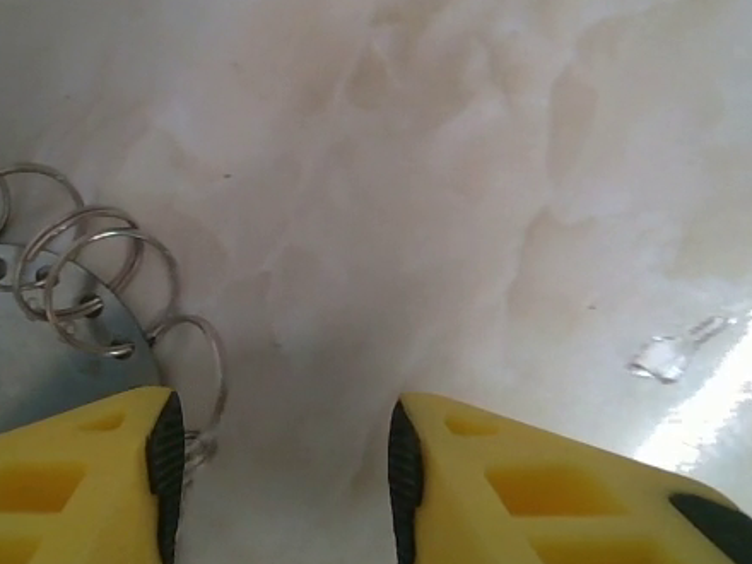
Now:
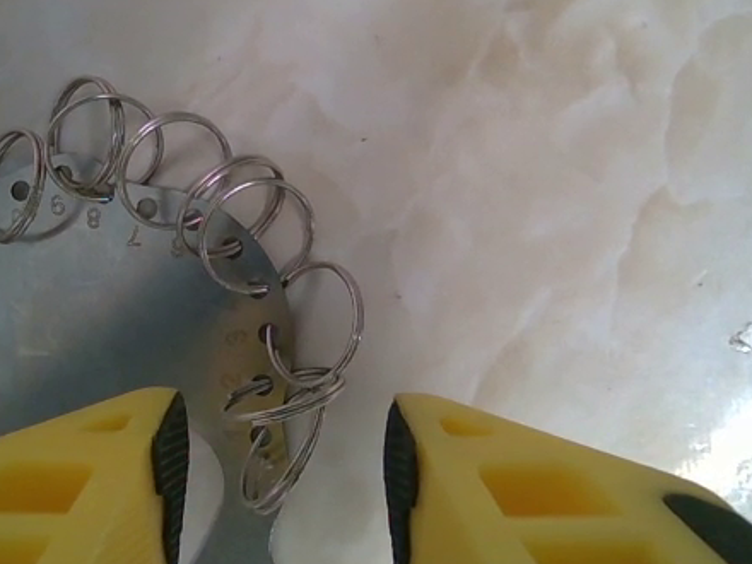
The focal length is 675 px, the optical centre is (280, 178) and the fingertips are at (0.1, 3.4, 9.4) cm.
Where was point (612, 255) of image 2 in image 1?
[499, 283]
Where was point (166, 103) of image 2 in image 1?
[9, 152]
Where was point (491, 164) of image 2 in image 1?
[365, 193]
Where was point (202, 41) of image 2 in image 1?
[47, 80]
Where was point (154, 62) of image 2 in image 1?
out of view
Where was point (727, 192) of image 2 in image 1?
[612, 207]
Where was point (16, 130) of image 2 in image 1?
out of view
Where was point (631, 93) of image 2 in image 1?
[507, 106]
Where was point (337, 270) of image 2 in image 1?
[201, 326]
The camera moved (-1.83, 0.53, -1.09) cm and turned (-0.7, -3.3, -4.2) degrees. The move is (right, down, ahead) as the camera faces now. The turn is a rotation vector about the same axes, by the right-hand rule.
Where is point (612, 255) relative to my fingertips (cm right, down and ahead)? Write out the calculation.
In image 1: (499, 283)
Lens distortion: small
With the camera's turn undone = (499, 283) rotated by (0.7, 3.3, 4.2) degrees = (534, 294)
Shift in x = 534 - 612 = -78 px
Pixels from centre = 534 - 280 = 254 px
Depth = (focal length * move right - pixels from centre * move ahead) / shift = (675 * (-1.83) - 254 * (-1.09)) / (-78) = (-1235.25 - (-276.86)) / (-78) = -958.39 / (-78) = 12.3 cm
Right of the camera = (x - centre x) * depth / focal length = (612 - 280) * 12.3 / 675 = 6.0 cm
Down from the camera = (y - centre y) * depth / focal length = (255 - 178) * 12.3 / 675 = 1.4 cm
Offset = (right, down, depth) - fingertips = (6.0, 1.4, 12.3) - (0.1, 3.4, 9.4) = (5.9, -2.0, 2.9) cm
Would the fingertips close on that exact spot? no
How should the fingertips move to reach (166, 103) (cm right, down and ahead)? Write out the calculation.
In image 1: (9, 152)
Lens distortion: small
With the camera's turn undone = (9, 152) rotated by (0.7, 3.3, 4.2) degrees = (56, 126)
Shift in x = 56 - 166 = -110 px
Pixels from centre = 56 - 280 = -224 px
Depth = (focal length * move right - pixels from centre * move ahead) / shift = (675 * (-1.83) - (-224) * (-1.09)) / (-110) = (-1235.25 - 244.16) / (-110) = -1479.41 / (-110) = 13.4 cm
Right of the camera = (x - centre x) * depth / focal length = (166 - 280) * 13.4 / 675 = -2.3 cm
Down from the camera = (y - centre y) * depth / focal length = (103 - 178) * 13.4 / 675 = -1.5 cm
Offset = (right, down, depth) - fingertips = (-2.3, -1.5, 13.4) - (0.1, 3.4, 9.4) = (-2.4, -4.9, 4.0) cm
Would the fingertips close on that exact spot? no
